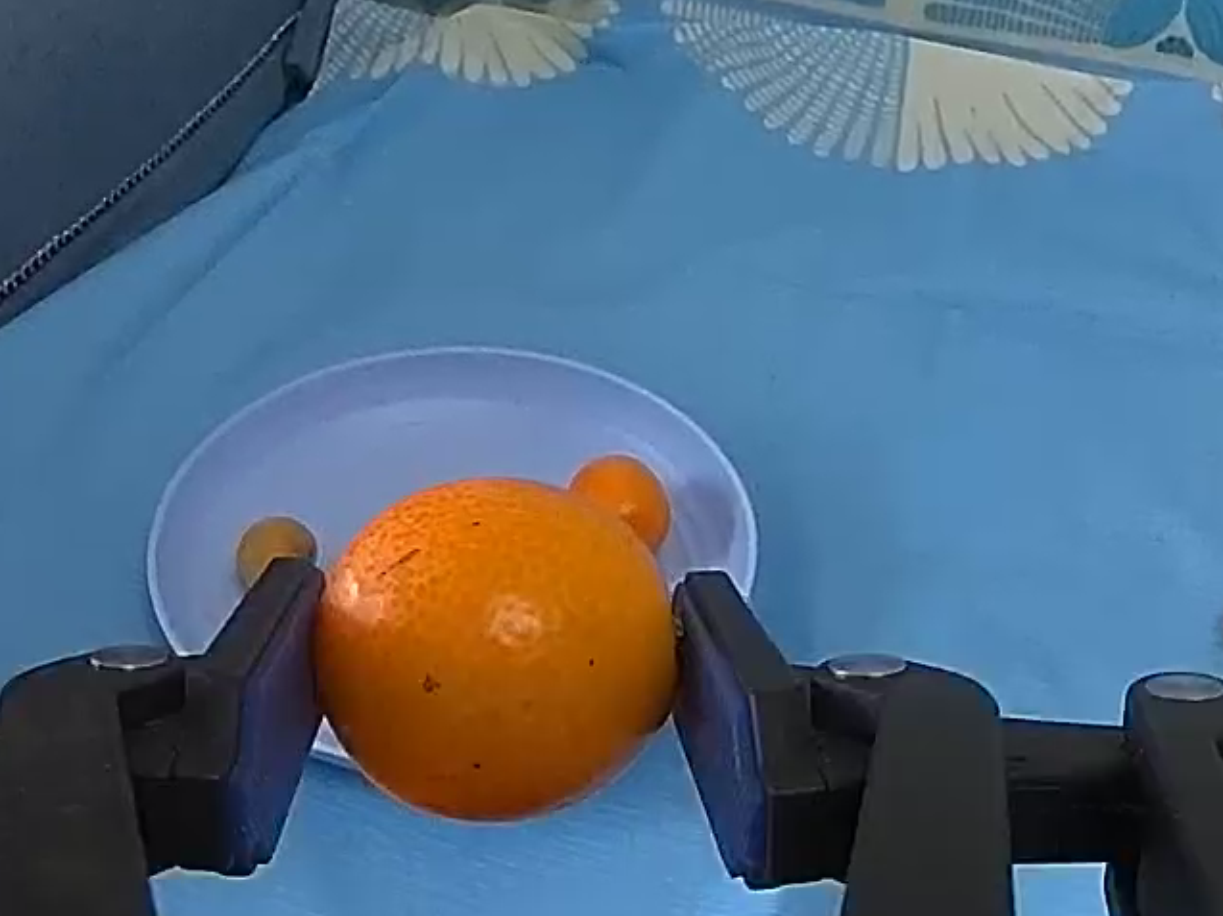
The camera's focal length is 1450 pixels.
In camera coordinates, the pale blue plate near 342,444 has a depth of 51 cm.
The span of the large orange near 492,625 from edge to edge is 3 cm.
A string stretched from the pale blue plate near 342,444 to the large orange near 492,625 would measure 40 cm.
The large orange near 492,625 is at a depth of 12 cm.
